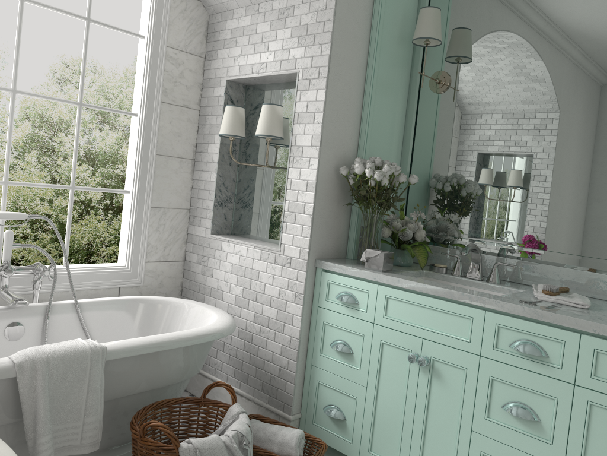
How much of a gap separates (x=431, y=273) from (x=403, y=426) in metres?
0.89

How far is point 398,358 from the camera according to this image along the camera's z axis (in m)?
2.73

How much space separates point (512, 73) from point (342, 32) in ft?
3.40

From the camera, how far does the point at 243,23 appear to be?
3.57 meters

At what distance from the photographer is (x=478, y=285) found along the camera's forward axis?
295 centimetres

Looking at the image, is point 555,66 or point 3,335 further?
point 555,66

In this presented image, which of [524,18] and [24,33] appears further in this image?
[24,33]

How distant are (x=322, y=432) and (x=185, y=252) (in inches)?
63.9

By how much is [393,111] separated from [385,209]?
2.48 feet

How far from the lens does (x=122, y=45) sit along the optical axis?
8708 mm

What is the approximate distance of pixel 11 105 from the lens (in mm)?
2970

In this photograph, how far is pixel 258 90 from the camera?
3.72 meters

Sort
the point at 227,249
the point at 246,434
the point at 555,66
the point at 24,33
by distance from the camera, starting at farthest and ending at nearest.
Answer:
the point at 24,33
the point at 227,249
the point at 555,66
the point at 246,434

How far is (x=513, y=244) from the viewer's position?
3.07 m

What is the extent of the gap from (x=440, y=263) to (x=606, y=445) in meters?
1.44

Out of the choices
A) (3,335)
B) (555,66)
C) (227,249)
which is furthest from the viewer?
(227,249)

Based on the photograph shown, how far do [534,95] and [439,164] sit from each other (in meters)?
0.69

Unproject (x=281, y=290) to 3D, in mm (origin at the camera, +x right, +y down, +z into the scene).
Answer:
(-136, 517, 3210)

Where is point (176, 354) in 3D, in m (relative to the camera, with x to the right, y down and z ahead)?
(-0.64, 0.75, 2.66)

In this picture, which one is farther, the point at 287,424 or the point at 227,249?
the point at 227,249

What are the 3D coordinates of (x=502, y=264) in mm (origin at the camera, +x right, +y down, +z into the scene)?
(1104, 324, 2908)

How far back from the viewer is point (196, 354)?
2.79 metres

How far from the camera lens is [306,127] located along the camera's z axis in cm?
314
